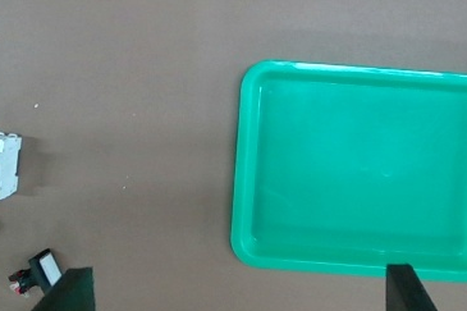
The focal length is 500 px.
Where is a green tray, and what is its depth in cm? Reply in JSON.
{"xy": [367, 168], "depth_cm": 64.6}
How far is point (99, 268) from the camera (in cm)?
65.9
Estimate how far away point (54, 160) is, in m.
0.66
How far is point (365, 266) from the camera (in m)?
0.63
